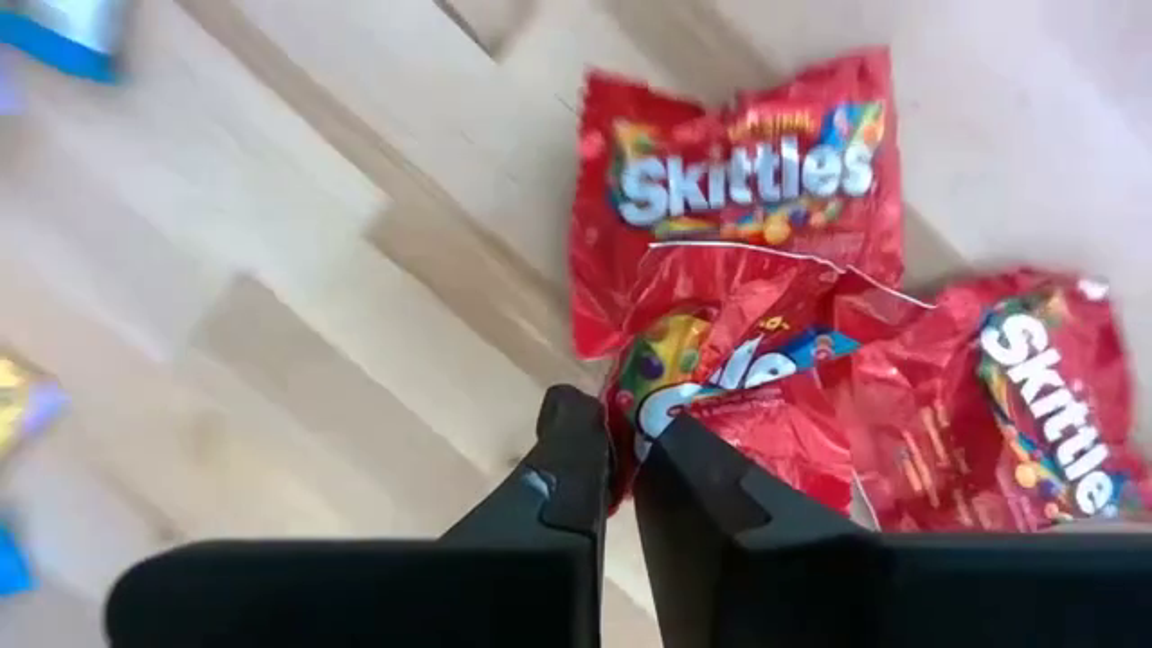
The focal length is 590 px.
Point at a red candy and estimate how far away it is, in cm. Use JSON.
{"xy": [769, 173], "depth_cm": 12.5}
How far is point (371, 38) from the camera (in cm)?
14.9
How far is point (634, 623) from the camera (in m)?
0.18
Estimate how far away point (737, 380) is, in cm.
12.5
